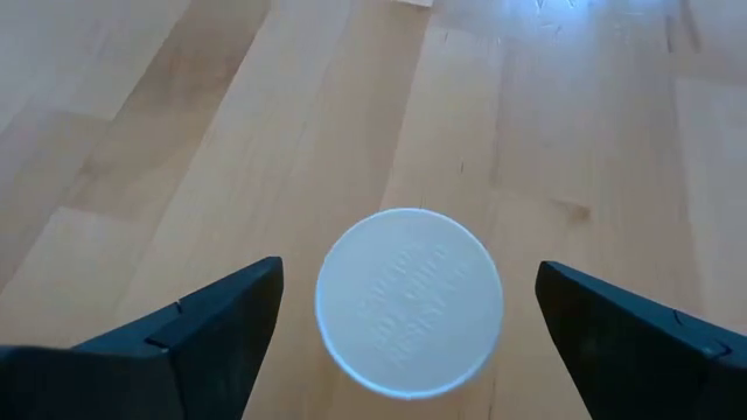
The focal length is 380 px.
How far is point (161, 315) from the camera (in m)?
0.07
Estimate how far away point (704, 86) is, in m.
0.21
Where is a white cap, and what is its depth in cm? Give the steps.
Location: (411, 292)
Endpoints: (315, 303), (502, 303)
Span in pixels = 502 − 315 = 187 px
Real span ≈ 4.4 cm
Depth = focal length × real span / span in pixels = 380 × 4.4 / 187 = 8.9 cm
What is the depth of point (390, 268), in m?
0.09
